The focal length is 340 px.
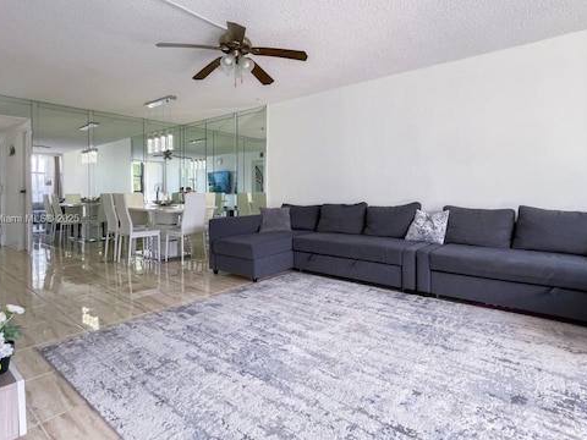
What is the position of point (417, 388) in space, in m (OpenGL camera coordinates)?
(0.66, -0.89, -1.76)

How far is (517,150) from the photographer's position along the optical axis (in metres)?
3.47

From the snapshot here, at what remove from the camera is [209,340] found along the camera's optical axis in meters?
2.43

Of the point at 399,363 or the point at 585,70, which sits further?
the point at 585,70

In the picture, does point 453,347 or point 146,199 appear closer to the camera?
point 453,347

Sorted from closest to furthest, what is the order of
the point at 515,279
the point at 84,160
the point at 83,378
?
1. the point at 83,378
2. the point at 515,279
3. the point at 84,160

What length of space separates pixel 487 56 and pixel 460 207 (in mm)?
1676

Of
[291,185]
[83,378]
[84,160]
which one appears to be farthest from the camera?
[84,160]

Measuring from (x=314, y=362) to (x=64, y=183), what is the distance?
23.3 ft

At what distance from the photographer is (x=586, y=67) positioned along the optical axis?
3059mm

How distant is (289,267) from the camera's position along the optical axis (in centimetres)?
433

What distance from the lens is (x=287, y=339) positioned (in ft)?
7.91

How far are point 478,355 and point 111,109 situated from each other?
7.20m

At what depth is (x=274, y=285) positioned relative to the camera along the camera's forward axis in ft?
12.4

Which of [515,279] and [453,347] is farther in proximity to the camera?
[515,279]

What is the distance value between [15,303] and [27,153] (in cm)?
413

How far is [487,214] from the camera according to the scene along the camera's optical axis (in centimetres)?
345

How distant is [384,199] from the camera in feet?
14.9

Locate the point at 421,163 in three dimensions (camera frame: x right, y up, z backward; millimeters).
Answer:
(1598, 709, -4158)

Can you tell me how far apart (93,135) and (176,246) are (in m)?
3.47

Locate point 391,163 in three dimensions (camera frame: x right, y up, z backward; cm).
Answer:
(130, 75, -442)

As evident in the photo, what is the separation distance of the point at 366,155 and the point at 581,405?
3.61m

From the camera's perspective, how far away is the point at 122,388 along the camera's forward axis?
74.0 inches
